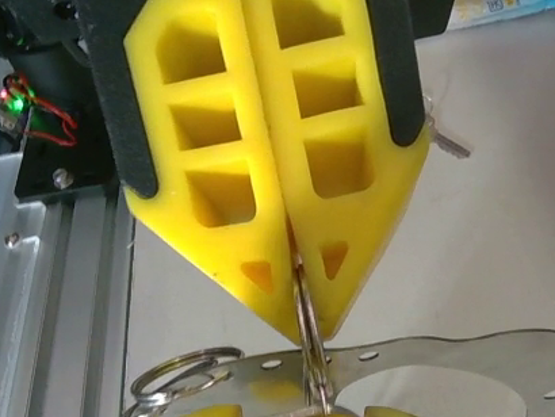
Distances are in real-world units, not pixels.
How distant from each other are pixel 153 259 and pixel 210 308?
52mm

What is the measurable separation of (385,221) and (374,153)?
0.01m

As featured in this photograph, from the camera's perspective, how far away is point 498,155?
13.06 inches

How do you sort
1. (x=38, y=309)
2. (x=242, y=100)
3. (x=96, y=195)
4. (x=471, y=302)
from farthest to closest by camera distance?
(x=96, y=195) → (x=38, y=309) → (x=471, y=302) → (x=242, y=100)

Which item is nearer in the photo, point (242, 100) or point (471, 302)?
point (242, 100)

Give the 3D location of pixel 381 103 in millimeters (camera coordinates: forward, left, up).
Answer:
(88, -17, 17)

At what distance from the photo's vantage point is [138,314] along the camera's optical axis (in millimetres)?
298

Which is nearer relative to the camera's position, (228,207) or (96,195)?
(228,207)

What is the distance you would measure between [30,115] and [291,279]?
1.169ft

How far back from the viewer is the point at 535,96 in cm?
35.9

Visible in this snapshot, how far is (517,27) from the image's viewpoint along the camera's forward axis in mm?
406

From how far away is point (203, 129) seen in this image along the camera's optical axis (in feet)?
0.30

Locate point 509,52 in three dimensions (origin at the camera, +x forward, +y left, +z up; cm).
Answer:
(39.0, -17.1, 11.5)

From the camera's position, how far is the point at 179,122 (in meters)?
0.09

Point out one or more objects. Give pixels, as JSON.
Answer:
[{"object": "keyring", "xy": [309, 322]}]

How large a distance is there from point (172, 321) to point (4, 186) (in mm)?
175

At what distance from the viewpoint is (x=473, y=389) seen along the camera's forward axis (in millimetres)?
246

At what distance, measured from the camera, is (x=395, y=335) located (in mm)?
269
